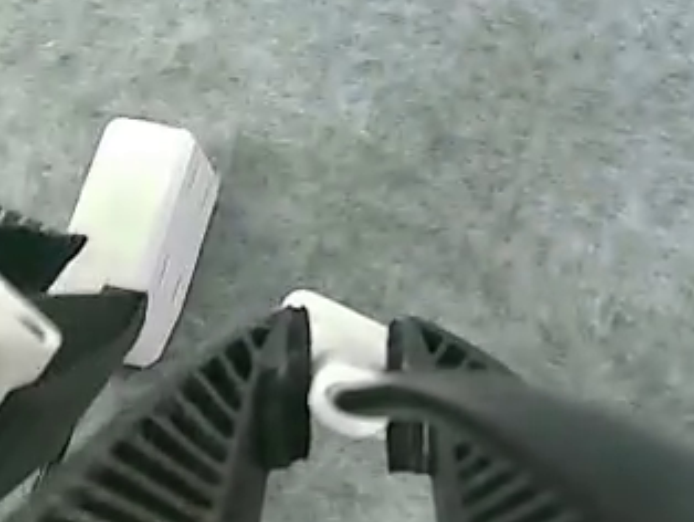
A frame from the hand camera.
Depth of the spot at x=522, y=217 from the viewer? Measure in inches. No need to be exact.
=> 9 inches
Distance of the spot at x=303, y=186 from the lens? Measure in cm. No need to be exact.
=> 24 centimetres
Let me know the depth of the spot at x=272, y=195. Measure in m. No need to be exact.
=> 0.24 metres
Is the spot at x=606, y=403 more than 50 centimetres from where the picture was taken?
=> no
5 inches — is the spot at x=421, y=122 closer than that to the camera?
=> no
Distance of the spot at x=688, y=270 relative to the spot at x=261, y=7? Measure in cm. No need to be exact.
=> 13 centimetres
